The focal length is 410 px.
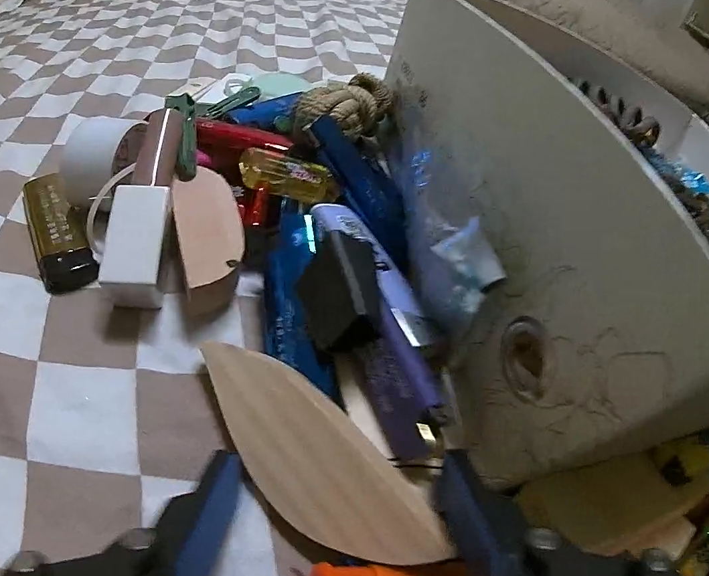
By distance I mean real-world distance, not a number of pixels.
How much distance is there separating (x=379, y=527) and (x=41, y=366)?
12.5 cm

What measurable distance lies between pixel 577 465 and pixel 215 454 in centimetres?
11.3

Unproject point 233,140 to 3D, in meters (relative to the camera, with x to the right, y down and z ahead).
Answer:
(-0.058, -0.075, 0.190)

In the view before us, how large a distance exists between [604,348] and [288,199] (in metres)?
0.139

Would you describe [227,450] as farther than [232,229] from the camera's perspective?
No

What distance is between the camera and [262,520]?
10.4cm

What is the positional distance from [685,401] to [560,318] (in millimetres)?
44

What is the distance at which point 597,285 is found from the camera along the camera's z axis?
89 mm

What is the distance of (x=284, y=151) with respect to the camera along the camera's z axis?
0.626ft

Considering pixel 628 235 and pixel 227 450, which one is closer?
pixel 628 235

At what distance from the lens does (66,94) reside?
23.5 centimetres

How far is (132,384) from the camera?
122 mm

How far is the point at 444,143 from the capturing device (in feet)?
0.563

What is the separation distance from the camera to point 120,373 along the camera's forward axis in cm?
12.2

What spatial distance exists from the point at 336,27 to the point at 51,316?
44.7cm

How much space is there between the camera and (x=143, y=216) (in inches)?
5.10

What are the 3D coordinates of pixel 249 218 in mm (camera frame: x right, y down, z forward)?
(-43, -30, 165)

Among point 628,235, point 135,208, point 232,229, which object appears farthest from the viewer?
point 232,229

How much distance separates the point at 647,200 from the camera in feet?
0.239

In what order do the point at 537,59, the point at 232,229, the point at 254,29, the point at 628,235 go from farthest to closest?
the point at 254,29, the point at 232,229, the point at 537,59, the point at 628,235

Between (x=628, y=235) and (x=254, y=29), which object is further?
(x=254, y=29)

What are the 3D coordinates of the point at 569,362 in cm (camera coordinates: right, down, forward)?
(5.7, 1.8, 9.8)

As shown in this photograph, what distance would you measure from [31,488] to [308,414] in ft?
0.301
